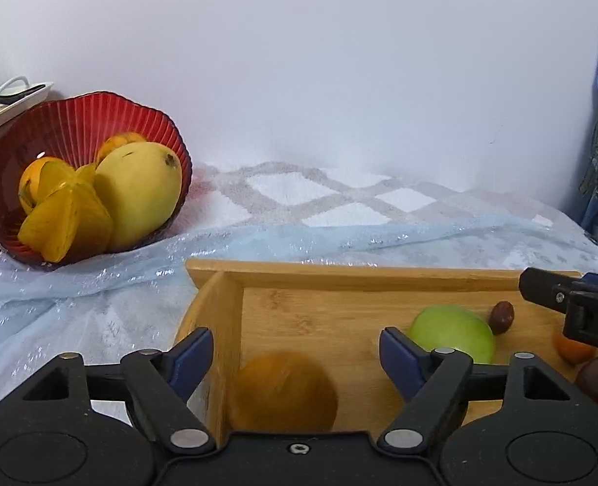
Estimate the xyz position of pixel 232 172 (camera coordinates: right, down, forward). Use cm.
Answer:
(-9.0, -9.6, 48.6)

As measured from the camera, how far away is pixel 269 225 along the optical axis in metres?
0.341

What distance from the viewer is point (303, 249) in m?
0.322

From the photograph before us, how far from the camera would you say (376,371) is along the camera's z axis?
22.2 cm

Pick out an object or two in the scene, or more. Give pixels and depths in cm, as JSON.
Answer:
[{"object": "shallow bamboo tray", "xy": [349, 279], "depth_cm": 27.3}, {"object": "round brownish-orange fruit", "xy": [284, 400], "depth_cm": 15.7}, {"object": "yellow mango", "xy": [140, 195], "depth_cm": 26.9}]

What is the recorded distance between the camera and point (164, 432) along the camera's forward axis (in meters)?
0.060

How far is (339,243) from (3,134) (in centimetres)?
36.9

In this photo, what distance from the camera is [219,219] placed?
37.1 centimetres

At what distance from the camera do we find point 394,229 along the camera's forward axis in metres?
0.372

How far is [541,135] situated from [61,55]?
0.808 meters

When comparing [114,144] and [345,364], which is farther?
[114,144]

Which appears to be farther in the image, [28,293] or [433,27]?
[433,27]

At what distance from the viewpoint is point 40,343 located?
208mm

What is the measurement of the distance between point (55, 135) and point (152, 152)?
0.530ft

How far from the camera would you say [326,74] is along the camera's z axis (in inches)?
18.63

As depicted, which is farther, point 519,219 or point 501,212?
point 501,212

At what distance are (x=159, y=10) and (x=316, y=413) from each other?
0.500 m

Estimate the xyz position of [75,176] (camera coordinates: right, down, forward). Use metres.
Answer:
(-0.150, -0.045, 0.210)
